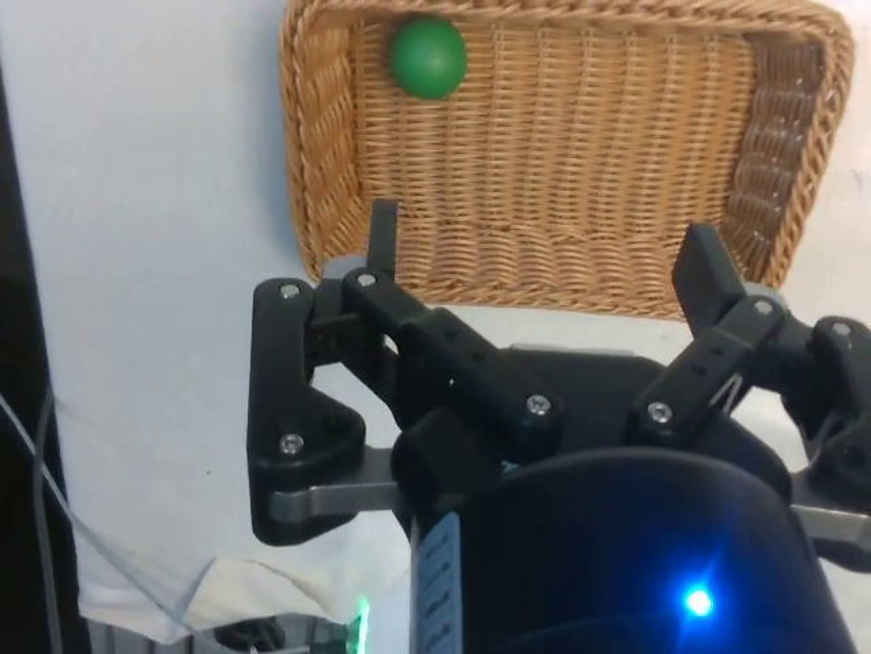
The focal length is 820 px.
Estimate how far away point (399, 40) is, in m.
0.452
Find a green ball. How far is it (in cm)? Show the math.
Pixel: (428, 53)
Opposite edges: (391, 58), (466, 58)
Span in the image = 466 - 391 = 75 px
Real span: about 4.1 cm
Distance from the camera = focal length * real span / span in the image = 820 * 4.1 / 75 = 44.8 cm
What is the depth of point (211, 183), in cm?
54.5
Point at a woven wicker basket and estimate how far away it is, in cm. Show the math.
Pixel: (606, 123)
Opposite edges: (287, 158), (826, 158)
Span in the image = 826 - 287 = 539 px
Real span: about 29.8 cm
Distance from the camera = focal length * real span / span in the image = 820 * 29.8 / 539 = 45.3 cm
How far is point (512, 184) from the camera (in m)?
0.526
